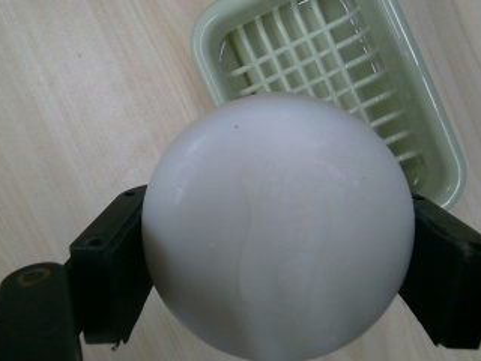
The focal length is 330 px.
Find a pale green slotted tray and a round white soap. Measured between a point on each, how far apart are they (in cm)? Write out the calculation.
Pale green slotted tray: at (329, 48), depth ≈ 14.7 cm
Round white soap: at (278, 221), depth ≈ 6.6 cm
Gap in the image plane ≈ 7.6 cm
Depth gap = 14.7 - 6.6 = 8.1 cm
Straight-line distance = sqrt(gap in the image plane^2 + depth gap^2) = sqrt(7.6^2 + 8.1^2) = 11.1 cm
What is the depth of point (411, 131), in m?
0.147
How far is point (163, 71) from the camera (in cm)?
16.9
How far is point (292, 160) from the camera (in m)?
0.066
